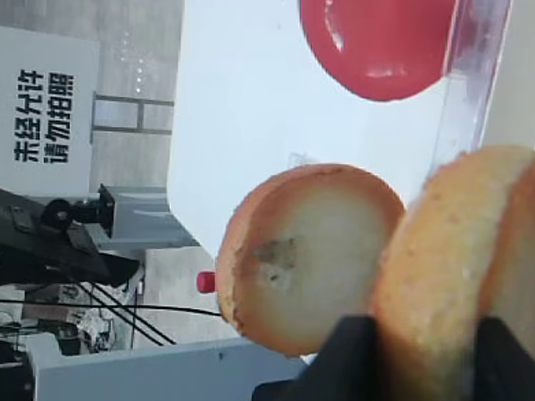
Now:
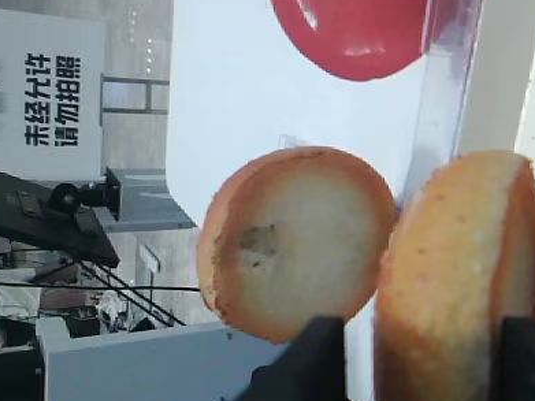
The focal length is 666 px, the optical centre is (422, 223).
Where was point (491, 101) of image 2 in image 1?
[511, 123]
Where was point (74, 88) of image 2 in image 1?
[66, 105]
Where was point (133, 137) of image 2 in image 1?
[122, 156]
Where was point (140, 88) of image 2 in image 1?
[130, 107]
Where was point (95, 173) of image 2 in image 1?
[84, 190]
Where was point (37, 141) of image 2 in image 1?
[26, 157]
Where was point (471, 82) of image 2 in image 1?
[491, 104]
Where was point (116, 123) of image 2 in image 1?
[105, 142]
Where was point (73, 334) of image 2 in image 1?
[62, 351]
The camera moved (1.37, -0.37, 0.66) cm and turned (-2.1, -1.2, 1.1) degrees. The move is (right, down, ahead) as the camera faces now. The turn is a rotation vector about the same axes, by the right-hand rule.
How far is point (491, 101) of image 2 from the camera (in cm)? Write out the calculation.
In image 1: (511, 123)
Lens distortion: small
With the camera's turn undone = (511, 123) rotated by (2.1, 1.2, -1.1) degrees = (524, 96)
Parallax in x = 524 - 491 = 33 px
Pixels from centre = 524 - 422 = 102 px
Depth = (focal length × move right - pixels from centre × move ahead) / parallax = (666 × 1.37 - 102 × 0.66) / 33 = (912.42 - 67.32) / 33 = 845.1 / 33 = 25.6 cm
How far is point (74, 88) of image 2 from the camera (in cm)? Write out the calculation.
In image 1: (66, 105)
Lens distortion: small
With the camera's turn undone = (66, 105) rotated by (2.1, 1.2, -1.1) degrees = (79, 88)
Parallax in x = 79 - 74 = 5 px, too small to triangulate
Depth by eye ≈ 228.3 cm
